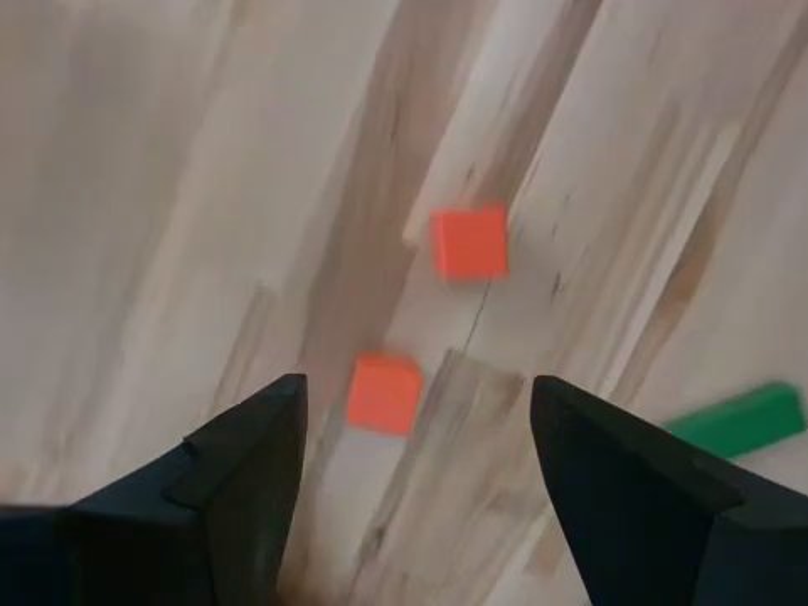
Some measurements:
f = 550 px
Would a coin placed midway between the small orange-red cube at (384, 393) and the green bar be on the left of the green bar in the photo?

Yes

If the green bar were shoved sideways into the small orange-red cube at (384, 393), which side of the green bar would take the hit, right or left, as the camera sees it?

Left

